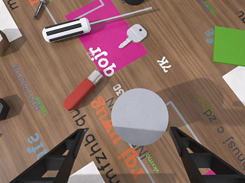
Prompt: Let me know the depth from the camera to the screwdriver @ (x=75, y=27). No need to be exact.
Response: About 0.21 metres.

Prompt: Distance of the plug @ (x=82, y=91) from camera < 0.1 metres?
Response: nope

